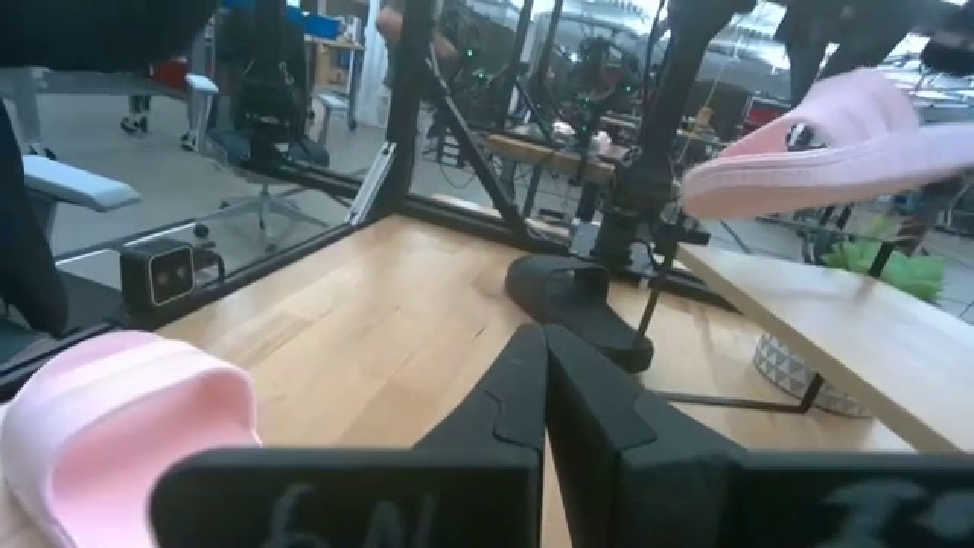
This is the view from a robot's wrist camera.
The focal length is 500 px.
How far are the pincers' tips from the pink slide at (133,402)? 213 millimetres.
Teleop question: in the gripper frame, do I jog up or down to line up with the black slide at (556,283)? Down.
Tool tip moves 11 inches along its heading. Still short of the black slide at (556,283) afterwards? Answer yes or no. Yes.
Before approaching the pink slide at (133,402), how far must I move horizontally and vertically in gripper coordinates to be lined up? Left: 174 millimetres; down: 79 millimetres.
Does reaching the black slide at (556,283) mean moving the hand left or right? right
